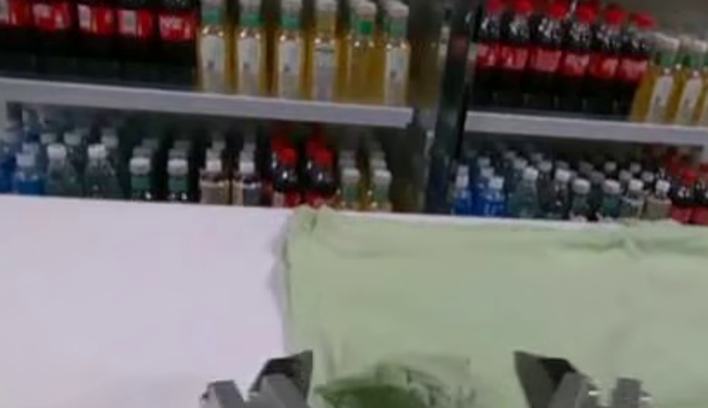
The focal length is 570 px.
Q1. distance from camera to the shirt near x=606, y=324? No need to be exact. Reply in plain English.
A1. It's 15 inches away.

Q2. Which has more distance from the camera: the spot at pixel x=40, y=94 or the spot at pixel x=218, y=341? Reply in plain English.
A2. The farther one is the spot at pixel x=40, y=94.

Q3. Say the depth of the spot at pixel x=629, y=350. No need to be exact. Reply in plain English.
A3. Depth: 14 inches.

